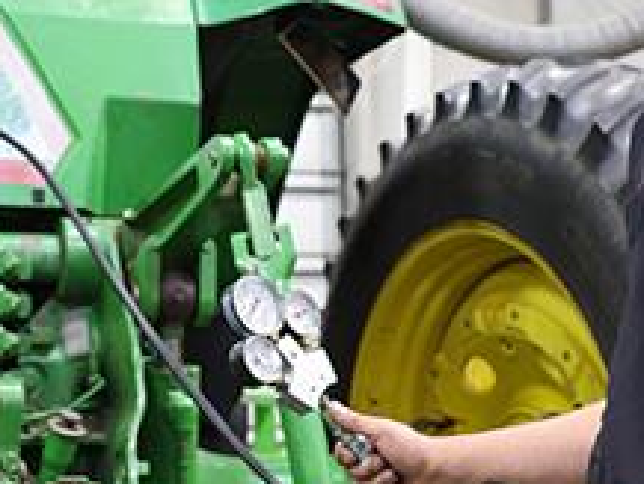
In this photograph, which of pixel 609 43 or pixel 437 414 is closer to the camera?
pixel 437 414

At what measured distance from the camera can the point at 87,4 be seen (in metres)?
2.83

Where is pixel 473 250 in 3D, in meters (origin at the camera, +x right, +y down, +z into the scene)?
(0.34, 0.02, 3.00)

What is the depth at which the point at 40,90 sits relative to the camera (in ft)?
8.94

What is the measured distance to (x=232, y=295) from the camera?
165cm

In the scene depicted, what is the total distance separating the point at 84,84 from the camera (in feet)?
9.08

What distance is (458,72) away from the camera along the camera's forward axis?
10.7 metres

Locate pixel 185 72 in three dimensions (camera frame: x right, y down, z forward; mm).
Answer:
(-309, -383, 2894)

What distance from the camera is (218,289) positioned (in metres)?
2.56

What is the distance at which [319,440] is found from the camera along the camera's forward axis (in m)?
2.21

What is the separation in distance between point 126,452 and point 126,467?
0.03 metres

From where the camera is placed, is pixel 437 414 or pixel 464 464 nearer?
pixel 464 464

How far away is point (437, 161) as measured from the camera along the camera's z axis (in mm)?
3018

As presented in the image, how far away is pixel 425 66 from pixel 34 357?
7205 mm

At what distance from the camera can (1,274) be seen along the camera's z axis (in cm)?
234

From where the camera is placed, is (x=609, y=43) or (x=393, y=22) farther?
(x=609, y=43)

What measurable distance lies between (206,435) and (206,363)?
1.01ft

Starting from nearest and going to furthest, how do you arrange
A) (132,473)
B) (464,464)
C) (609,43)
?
(464,464)
(132,473)
(609,43)

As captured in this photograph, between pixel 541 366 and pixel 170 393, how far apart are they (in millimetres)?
886

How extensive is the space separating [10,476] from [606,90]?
1416mm

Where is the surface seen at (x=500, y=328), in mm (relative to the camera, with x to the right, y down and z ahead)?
(395, 190, 2950)

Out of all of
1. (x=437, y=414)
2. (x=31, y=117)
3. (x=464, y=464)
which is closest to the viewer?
(x=464, y=464)

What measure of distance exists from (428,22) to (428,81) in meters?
1.81
